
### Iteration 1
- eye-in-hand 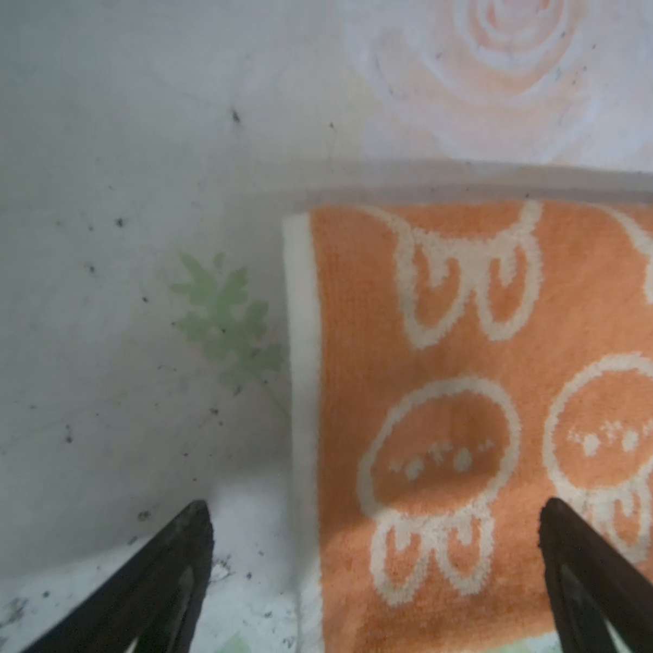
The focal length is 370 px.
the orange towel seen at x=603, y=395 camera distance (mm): 109
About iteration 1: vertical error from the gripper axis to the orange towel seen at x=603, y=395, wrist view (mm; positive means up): 19

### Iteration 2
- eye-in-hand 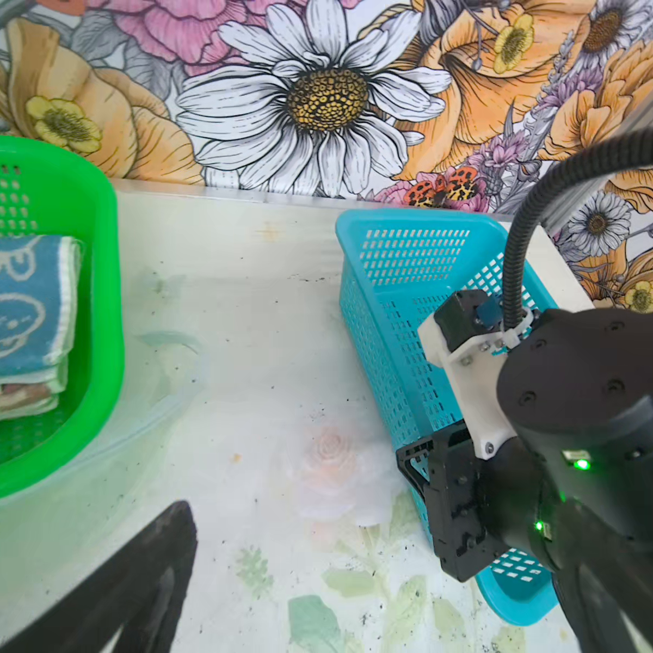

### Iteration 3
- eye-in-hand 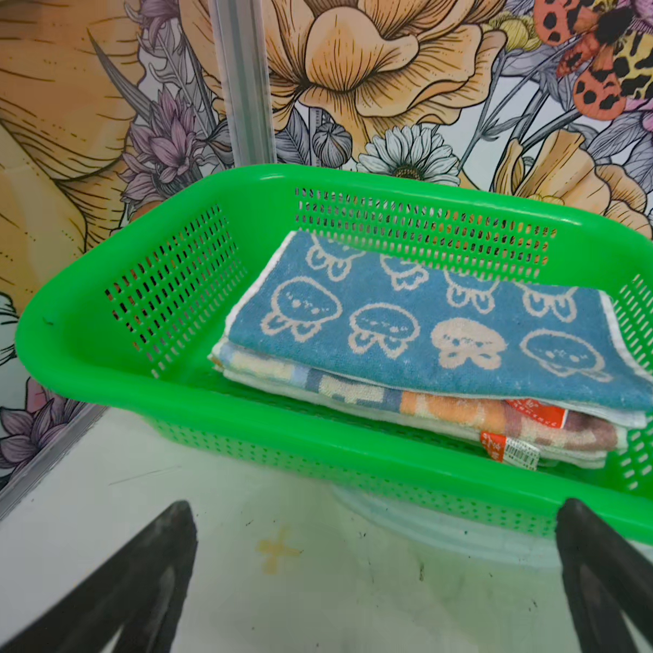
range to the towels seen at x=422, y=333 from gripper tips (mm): 173
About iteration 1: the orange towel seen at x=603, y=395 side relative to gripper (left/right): right
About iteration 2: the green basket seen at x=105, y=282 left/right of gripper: left
